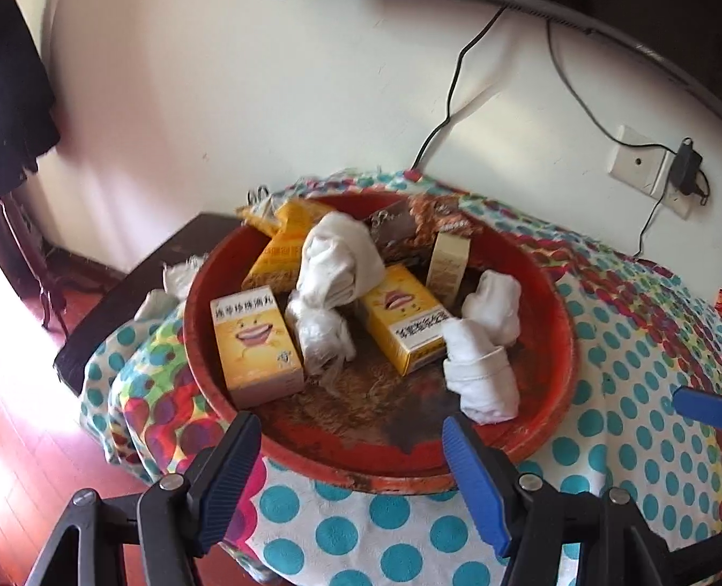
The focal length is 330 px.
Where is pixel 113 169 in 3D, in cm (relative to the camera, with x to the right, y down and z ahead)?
(-73.1, -39.7, 73.3)

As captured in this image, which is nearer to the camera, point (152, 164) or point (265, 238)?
point (265, 238)

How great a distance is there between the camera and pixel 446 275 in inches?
10.55

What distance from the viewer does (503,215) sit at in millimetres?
453

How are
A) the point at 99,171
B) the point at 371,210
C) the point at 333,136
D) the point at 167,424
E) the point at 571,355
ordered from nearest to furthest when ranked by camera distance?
the point at 167,424
the point at 571,355
the point at 371,210
the point at 333,136
the point at 99,171

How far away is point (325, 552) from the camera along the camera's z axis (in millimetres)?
143

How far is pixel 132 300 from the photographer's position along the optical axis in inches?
19.14

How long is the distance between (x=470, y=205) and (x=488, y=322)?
272 mm

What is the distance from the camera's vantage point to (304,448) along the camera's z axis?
19.1 centimetres

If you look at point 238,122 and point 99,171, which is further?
point 99,171

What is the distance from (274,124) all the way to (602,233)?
0.589 meters

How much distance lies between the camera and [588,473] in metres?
0.168

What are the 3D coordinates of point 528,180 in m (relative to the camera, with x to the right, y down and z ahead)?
(0.256, -0.178, 0.438)

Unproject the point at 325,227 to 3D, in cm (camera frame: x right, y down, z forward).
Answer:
(-2.5, -4.6, 22.7)

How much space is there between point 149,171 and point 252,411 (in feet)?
2.626

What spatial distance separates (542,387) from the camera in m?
0.230

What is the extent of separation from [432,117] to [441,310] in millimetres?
339

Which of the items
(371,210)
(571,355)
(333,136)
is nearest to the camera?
(571,355)

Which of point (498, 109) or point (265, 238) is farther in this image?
point (498, 109)

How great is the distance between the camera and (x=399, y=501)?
0.170 m

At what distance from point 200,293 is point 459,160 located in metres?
0.413

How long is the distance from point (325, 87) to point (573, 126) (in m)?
0.381

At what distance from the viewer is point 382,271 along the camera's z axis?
254 mm
